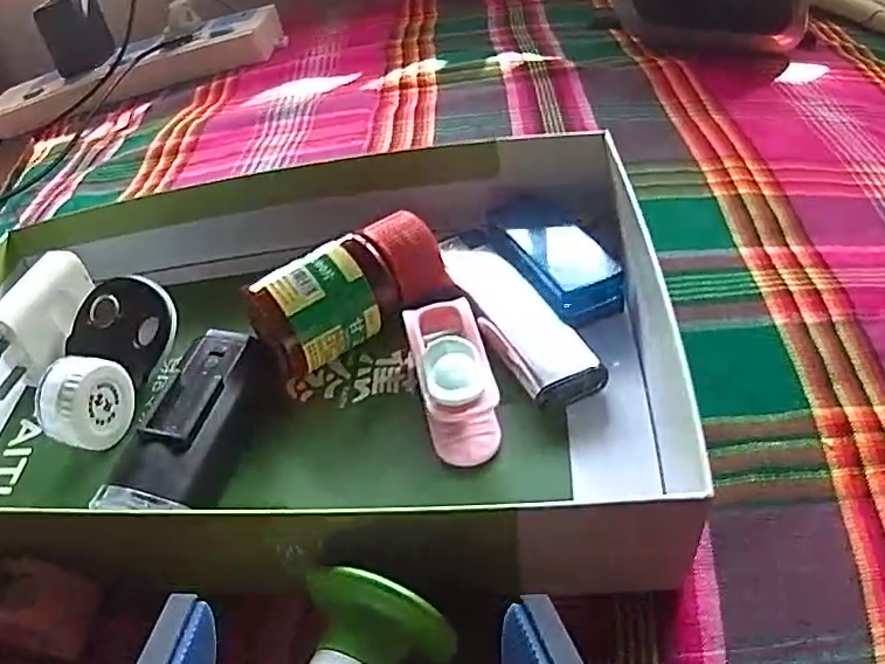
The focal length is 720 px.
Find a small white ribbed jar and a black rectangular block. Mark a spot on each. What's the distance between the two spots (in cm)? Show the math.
Small white ribbed jar: pixel (87, 403), depth ≈ 20.1 cm
Black rectangular block: pixel (198, 420), depth ≈ 18.3 cm
Gap in the image plane ≈ 3.8 cm
Depth gap = 20.1 − 18.3 = 1.8 cm
Total distance = √(gap in the image plane² + depth gap²) = √(3.8² + 1.8²) = 4.2 cm
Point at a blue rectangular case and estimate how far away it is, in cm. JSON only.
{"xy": [560, 256], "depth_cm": 20.4}
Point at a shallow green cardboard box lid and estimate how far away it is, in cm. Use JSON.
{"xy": [613, 547], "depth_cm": 13.4}
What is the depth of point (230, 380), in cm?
19.6
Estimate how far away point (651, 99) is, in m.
0.302
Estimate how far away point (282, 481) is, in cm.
19.2
